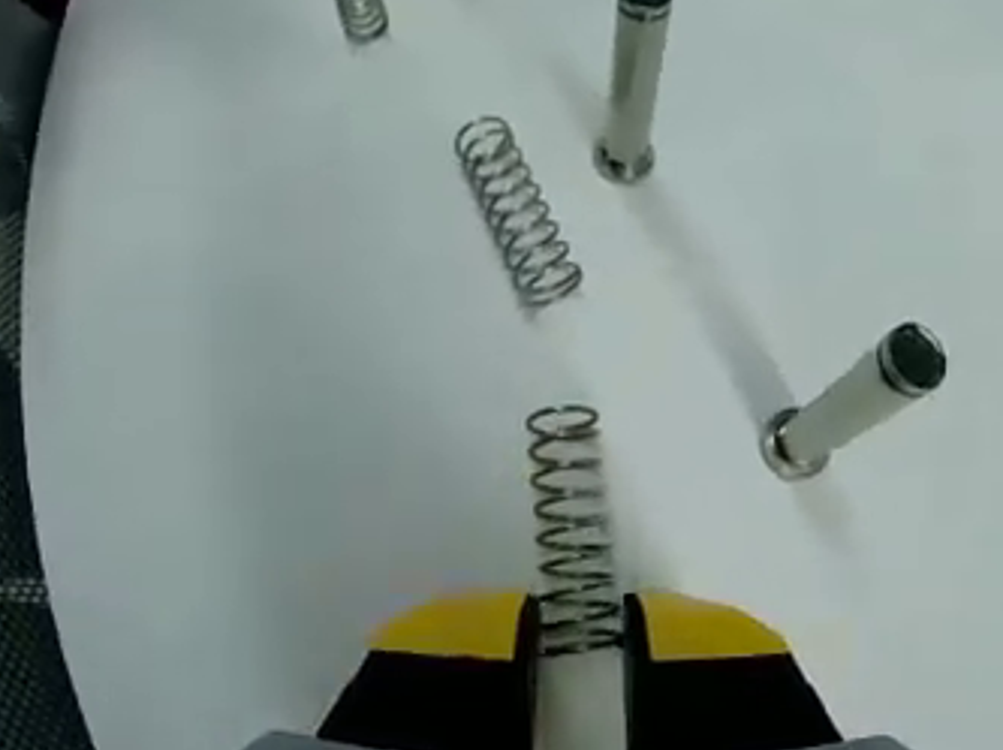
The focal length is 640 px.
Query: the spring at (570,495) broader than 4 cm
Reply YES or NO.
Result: NO
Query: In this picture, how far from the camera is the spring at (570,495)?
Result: The camera is 134 mm from the spring at (570,495).
